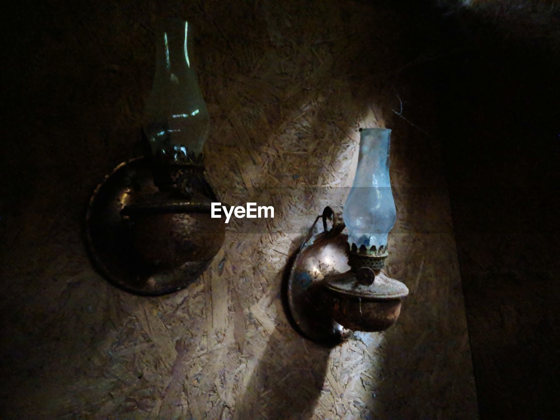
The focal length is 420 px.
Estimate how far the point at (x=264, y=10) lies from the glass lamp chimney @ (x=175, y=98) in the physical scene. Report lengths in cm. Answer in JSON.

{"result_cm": 25.5}

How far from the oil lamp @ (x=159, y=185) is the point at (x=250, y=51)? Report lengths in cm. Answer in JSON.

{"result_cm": 27.8}

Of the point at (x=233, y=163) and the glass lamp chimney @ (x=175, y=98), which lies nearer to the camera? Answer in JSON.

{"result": "glass lamp chimney @ (x=175, y=98)"}

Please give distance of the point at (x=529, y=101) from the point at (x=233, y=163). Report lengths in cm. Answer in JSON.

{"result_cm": 45.2}

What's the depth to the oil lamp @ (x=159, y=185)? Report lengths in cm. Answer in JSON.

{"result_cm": 49.9}

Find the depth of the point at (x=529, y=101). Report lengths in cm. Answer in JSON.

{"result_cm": 63.0}

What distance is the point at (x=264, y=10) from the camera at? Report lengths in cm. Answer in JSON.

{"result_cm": 65.8}

